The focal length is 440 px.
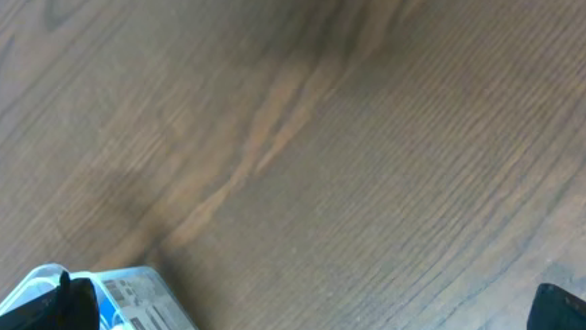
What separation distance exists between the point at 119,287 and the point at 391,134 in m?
0.215

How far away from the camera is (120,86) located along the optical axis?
387 millimetres

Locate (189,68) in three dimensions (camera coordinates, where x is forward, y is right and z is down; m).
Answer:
(0.363, -0.085, -0.080)

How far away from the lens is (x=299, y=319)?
0.313 meters

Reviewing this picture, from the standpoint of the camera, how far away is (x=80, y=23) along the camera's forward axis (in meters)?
0.410

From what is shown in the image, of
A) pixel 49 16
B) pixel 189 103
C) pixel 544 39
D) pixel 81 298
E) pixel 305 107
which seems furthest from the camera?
pixel 49 16

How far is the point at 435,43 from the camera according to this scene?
0.294 meters

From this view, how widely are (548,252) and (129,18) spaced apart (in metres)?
0.376

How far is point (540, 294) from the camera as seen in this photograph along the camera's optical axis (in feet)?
0.298

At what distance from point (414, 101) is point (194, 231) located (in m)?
0.194

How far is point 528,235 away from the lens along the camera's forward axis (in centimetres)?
26.5

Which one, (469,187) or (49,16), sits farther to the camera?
(49,16)

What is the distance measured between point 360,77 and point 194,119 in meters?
0.138

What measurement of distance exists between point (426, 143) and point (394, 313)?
0.116 meters

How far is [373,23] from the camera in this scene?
0.310 metres

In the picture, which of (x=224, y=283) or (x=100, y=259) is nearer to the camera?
(x=224, y=283)

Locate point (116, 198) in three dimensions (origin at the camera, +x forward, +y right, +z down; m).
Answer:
(0.379, -0.150, 0.029)

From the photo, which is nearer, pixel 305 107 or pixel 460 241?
pixel 460 241

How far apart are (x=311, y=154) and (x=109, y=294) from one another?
16.5 cm

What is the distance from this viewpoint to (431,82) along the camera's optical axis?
0.960ft

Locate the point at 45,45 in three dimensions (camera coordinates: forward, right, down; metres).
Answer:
(0.423, -0.236, -0.115)

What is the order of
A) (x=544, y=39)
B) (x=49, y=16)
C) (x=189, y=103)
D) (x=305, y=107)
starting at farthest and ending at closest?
(x=49, y=16)
(x=189, y=103)
(x=305, y=107)
(x=544, y=39)

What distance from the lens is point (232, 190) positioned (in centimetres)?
34.1
